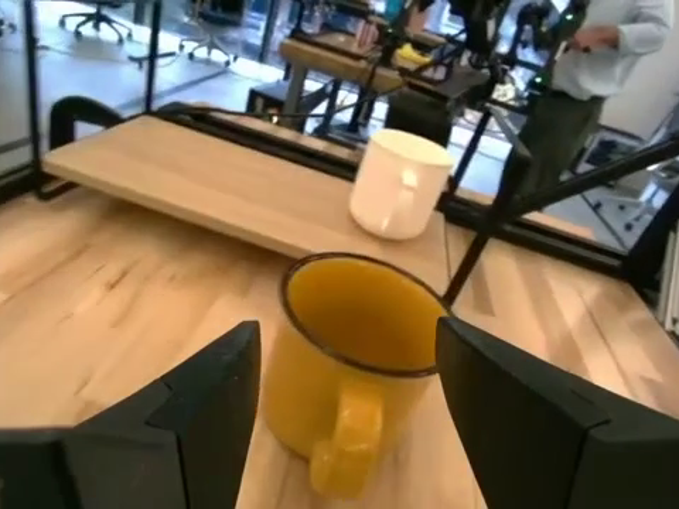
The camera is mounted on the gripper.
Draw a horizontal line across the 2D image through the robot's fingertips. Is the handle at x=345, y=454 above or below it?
In the 2D image, the handle at x=345, y=454 is below the robot's fingertips.
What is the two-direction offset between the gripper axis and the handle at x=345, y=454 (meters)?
Go 0.009 m right and 0.108 m down.
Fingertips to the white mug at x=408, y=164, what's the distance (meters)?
About 0.326 m.
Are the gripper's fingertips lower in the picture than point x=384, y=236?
Yes.
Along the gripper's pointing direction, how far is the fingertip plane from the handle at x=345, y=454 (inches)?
3.1 in or so.
